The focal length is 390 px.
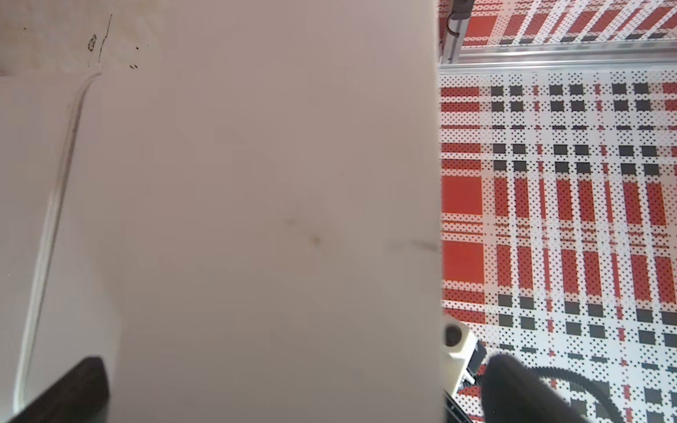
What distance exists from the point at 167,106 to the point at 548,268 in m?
0.78

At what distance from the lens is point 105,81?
0.420 ft

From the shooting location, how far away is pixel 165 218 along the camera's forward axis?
0.233ft

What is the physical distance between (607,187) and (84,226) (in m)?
0.83

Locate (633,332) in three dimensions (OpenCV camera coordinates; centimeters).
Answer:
(46.0, 17.2, 71.0)

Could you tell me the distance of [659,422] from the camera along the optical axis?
27.21 inches

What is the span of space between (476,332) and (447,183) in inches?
9.81

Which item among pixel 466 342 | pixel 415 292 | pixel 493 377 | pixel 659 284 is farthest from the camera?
pixel 659 284

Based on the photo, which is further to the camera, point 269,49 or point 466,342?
point 466,342

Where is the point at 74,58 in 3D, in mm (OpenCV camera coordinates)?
(-300, -162, 398)

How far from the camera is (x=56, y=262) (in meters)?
0.12

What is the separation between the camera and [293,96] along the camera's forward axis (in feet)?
0.23

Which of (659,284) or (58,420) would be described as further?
(659,284)

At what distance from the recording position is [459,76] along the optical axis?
80.1 cm

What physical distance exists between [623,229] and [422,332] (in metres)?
0.81

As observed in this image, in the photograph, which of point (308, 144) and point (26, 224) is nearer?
point (308, 144)

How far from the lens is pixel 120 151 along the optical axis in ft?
0.40

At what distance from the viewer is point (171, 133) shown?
72 millimetres

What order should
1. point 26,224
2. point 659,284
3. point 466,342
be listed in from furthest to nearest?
point 659,284 → point 466,342 → point 26,224

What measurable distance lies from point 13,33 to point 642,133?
938 millimetres

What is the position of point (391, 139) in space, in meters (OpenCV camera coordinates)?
(0.009, -0.012, 0.067)

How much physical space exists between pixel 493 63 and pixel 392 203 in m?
0.81

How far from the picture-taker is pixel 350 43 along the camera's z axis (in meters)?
0.07
